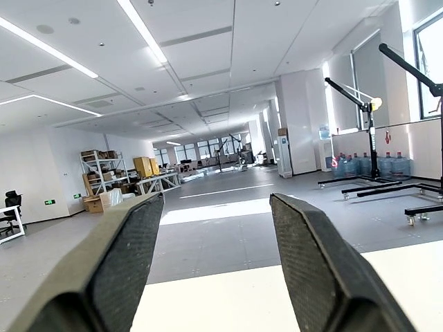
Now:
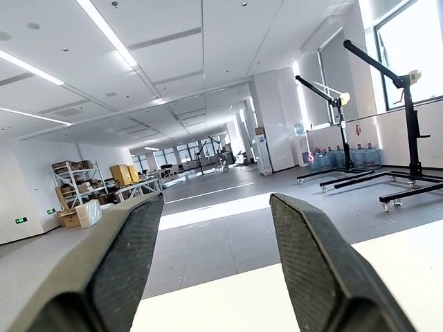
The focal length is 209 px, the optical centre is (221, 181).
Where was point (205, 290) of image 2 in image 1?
[223, 280]
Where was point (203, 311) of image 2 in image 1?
[222, 299]
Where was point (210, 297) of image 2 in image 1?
[228, 288]
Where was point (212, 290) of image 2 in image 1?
[230, 281]
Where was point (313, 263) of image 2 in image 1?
on the gripper
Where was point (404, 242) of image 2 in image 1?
[424, 256]
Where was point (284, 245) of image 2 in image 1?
on the gripper
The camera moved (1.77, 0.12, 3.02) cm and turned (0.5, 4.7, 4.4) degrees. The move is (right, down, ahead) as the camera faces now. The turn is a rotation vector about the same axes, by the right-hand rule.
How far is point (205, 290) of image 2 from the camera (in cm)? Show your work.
In image 1: (223, 280)
Lens distortion: small
Without the rotation = (223, 280) rotated by (-0.5, -4.7, -4.4) degrees = (214, 283)
Parallax in x = 214 − 205 = 9 px, too small to triangulate
Depth ≈ 43.9 cm
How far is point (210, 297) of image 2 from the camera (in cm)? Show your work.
In image 1: (228, 288)
Lens distortion: small
Without the rotation = (228, 288) rotated by (-0.5, -4.7, -4.4) degrees = (219, 290)
Parallax in x = 219 − 210 = 9 px, too small to triangulate
Depth ≈ 41.2 cm
